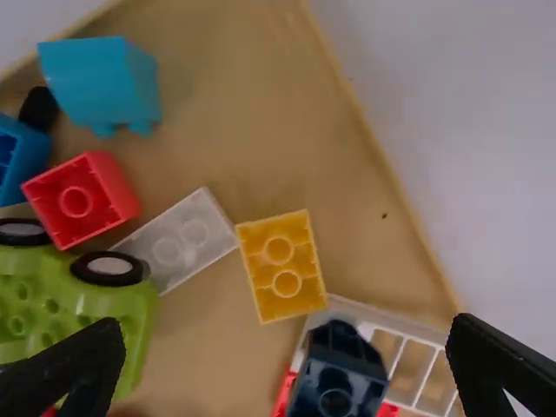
> Are the camera and the dark blue block at <337, 377> separated by more than 20 centimeters?
No.
> Of the two, the small yellow plastic brick at <282, 266> and the turquoise block at <105, 82>, which is closest to the camera?
The turquoise block.
> How far away from the viewer does the surface at <536, 165> sit?
16.9 centimeters.
> How far does the camera sit from the hollow red brick at <82, 200>?
14.8 centimeters.
> What's the depth of the translucent white brick at <180, 238> in this frame?
15.6 centimeters.
> Out of the surface at <317, 67> and the surface at <387, 345>, which is closer in?
The surface at <317, 67>.
> Is the surface at <358, 201> out past 12 centimeters from the camera?
Yes.
> Let me check the distance from the small yellow plastic brick at <282, 266> to the hollow red brick at <82, 200>.
9.2 centimeters.
